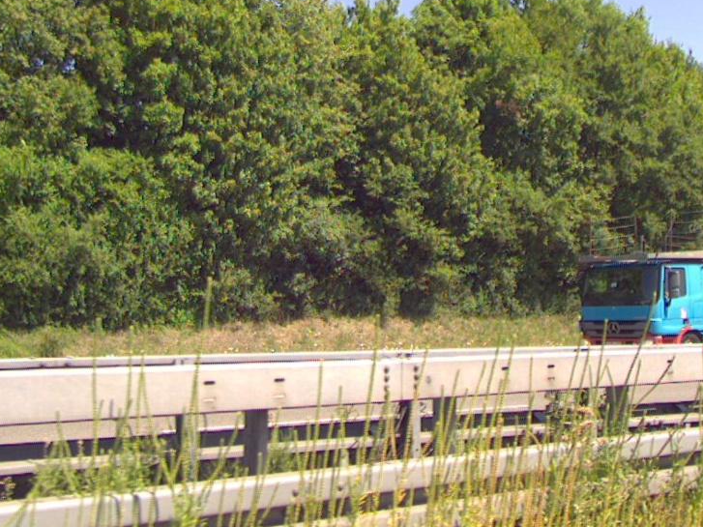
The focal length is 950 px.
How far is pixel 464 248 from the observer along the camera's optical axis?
3617cm

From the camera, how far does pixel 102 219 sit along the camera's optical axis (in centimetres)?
2724

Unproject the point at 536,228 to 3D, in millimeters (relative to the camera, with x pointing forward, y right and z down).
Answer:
(37576, 7043, -1278)

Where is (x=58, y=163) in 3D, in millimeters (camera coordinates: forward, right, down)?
(26633, -8378, -2748)

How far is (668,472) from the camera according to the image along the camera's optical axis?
4.48 metres

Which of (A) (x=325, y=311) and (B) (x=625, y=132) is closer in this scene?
(A) (x=325, y=311)

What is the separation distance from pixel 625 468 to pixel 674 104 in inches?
1568

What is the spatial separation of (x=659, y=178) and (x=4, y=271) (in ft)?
87.4

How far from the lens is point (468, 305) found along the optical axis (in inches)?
1410

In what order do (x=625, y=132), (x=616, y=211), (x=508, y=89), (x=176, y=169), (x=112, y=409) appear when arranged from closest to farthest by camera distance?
(x=112, y=409)
(x=176, y=169)
(x=508, y=89)
(x=625, y=132)
(x=616, y=211)

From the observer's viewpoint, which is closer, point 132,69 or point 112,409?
point 112,409

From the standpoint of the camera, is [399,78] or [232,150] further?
[399,78]

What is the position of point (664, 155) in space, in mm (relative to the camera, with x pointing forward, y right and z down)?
(40575, 12817, -4273)

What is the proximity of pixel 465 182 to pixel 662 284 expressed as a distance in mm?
11144

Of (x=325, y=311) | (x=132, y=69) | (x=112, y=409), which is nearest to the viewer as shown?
(x=112, y=409)

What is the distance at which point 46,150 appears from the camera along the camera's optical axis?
2699 cm

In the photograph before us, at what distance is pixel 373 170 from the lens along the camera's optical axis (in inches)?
1313

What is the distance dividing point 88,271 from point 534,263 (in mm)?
17835

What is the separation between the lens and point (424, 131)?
3398 centimetres

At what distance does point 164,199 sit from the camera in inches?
1126

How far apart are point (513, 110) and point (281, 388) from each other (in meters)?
35.5

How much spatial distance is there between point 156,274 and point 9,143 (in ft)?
18.6

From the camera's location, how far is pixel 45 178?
87.1 feet
